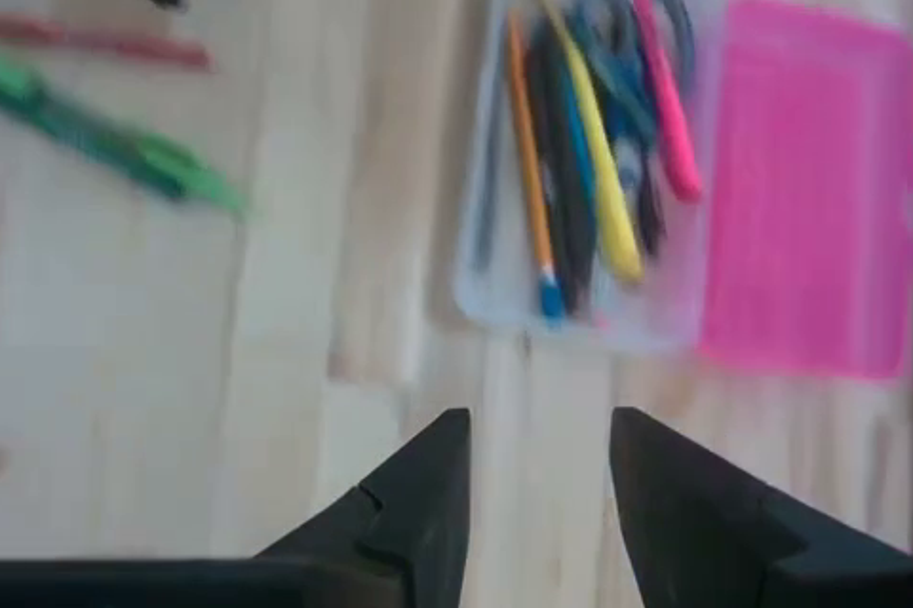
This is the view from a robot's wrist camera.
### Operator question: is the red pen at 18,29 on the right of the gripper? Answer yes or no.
No.

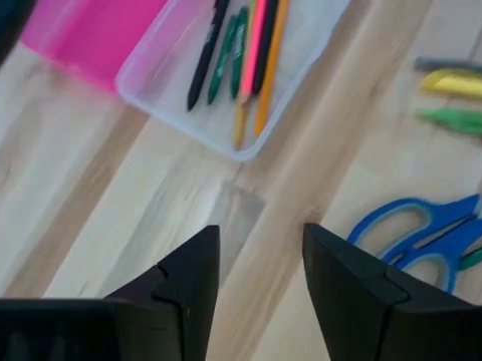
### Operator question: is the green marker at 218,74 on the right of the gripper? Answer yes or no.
No.

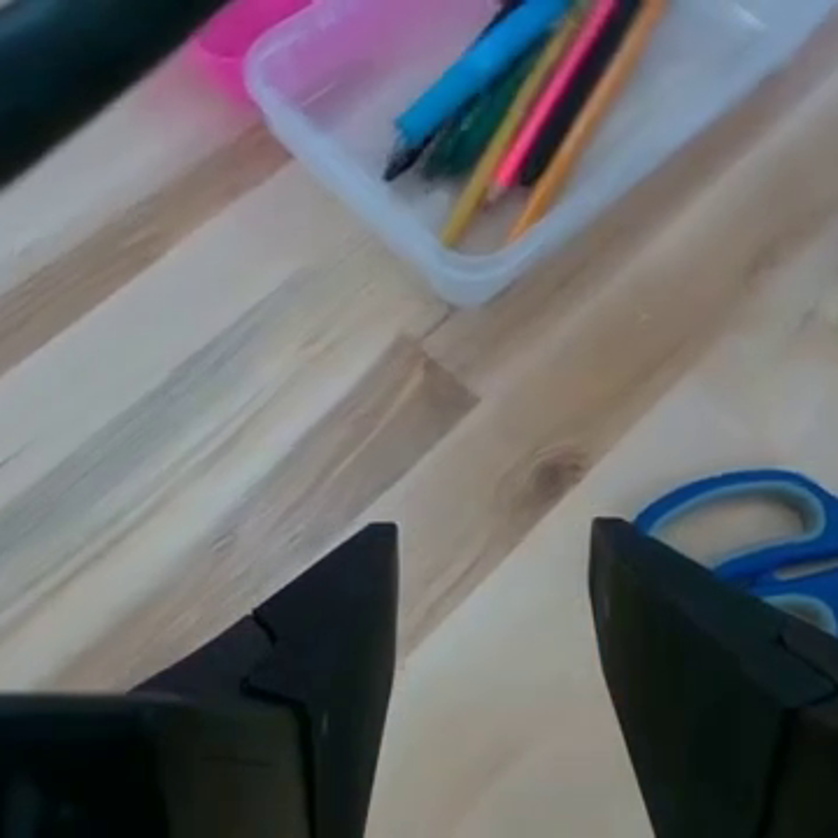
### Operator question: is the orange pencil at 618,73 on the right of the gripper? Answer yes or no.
Yes.

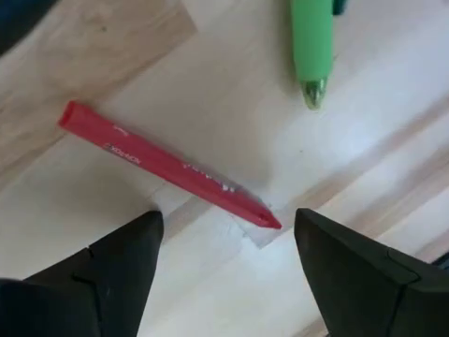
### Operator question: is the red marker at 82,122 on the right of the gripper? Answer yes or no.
No.

